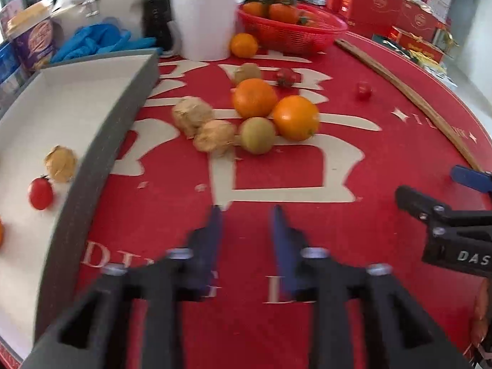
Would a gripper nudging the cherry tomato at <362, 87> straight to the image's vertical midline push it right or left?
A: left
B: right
A: left
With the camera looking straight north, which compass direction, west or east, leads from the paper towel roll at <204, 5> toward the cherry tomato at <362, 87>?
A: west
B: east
B: east
